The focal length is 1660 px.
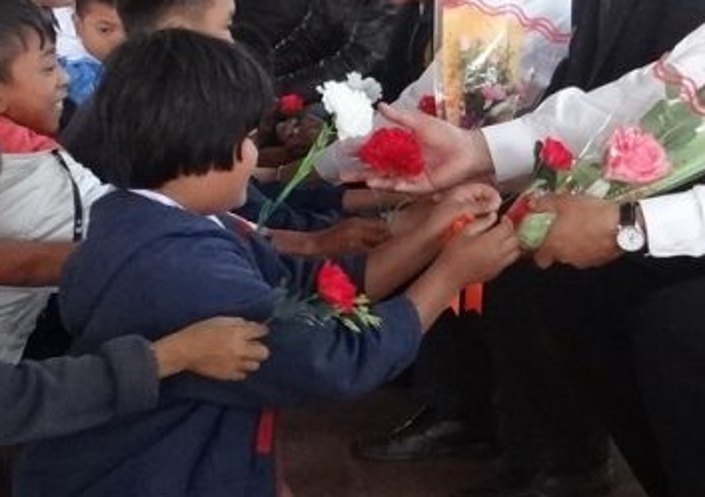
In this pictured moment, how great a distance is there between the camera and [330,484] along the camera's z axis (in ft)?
12.1

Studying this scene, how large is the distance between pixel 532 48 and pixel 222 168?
1.43m

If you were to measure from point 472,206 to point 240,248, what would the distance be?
0.48m

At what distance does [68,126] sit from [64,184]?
2.17 feet

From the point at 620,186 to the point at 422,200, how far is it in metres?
0.61

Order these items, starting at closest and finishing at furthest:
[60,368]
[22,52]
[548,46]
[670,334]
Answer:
[60,368], [670,334], [22,52], [548,46]

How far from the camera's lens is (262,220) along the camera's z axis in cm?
329

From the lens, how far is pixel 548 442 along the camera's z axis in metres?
3.46

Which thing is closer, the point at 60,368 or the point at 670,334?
the point at 60,368

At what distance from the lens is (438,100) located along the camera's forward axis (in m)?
3.60

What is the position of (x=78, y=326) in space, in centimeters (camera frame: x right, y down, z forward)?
(-42, 12, 256)

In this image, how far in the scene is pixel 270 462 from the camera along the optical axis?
2.57m

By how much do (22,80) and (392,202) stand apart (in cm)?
82

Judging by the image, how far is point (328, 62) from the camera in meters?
5.03

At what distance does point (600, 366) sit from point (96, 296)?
1161mm

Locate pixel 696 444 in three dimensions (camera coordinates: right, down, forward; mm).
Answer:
(558, 318, 2693)

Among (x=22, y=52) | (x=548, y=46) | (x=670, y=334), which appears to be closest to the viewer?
(x=670, y=334)

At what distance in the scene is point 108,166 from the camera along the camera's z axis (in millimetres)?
2581

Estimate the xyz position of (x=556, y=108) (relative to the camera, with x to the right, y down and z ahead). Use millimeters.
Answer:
(406, -278, 3327)

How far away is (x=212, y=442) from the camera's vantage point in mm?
2527

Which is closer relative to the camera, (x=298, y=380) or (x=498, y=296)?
(x=298, y=380)

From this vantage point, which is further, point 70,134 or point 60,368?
point 70,134

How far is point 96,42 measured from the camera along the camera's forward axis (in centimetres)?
469
